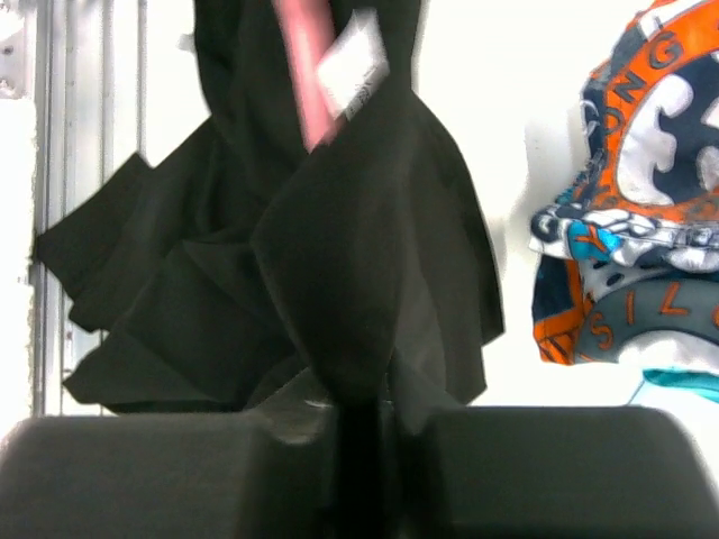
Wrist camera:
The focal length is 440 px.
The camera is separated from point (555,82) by 43 centimeters.
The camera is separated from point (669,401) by 40 centimeters.
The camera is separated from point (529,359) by 39 centimeters.
